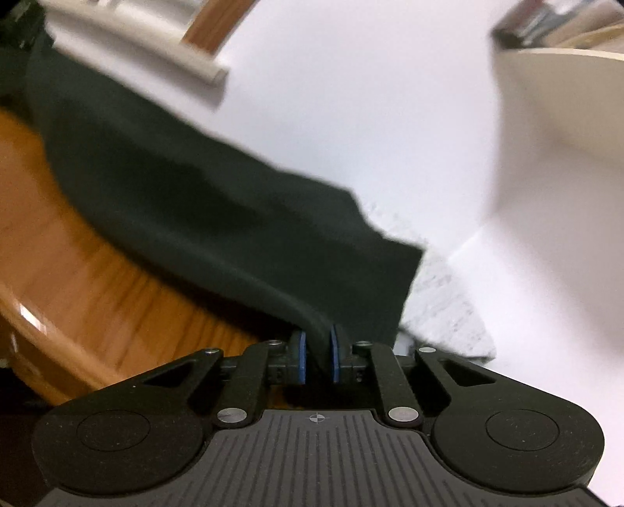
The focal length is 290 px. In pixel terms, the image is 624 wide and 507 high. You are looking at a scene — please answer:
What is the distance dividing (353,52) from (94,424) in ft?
1.914

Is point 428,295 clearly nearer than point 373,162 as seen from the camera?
Yes

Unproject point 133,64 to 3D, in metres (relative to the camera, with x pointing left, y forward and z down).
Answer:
(0.372, 0.400, -0.391)

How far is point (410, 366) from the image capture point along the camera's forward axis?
86 mm

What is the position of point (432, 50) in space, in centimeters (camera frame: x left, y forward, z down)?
(-22.1, 42.6, -40.3)

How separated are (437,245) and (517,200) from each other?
0.746 ft

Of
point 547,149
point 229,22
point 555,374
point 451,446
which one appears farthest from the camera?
point 547,149

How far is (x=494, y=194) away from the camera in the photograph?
1.946 feet

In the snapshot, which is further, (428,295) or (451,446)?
(428,295)

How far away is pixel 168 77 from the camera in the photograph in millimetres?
430

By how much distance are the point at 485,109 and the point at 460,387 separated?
0.633 meters

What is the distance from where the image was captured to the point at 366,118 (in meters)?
0.507

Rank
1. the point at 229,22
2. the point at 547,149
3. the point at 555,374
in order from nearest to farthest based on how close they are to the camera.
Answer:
the point at 555,374, the point at 229,22, the point at 547,149

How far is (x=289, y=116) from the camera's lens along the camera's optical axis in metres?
0.499

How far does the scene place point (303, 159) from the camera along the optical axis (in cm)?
54.5

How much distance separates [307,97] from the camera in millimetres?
481

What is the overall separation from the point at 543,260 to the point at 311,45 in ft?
1.848

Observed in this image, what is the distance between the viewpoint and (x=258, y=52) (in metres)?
0.425

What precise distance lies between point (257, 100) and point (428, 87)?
330 millimetres

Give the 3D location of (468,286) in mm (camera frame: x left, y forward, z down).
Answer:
(-295, 517, 53)

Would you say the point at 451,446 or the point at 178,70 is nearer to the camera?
the point at 451,446

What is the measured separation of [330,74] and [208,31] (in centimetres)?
24.7

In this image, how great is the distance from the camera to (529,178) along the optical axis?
51.4 cm
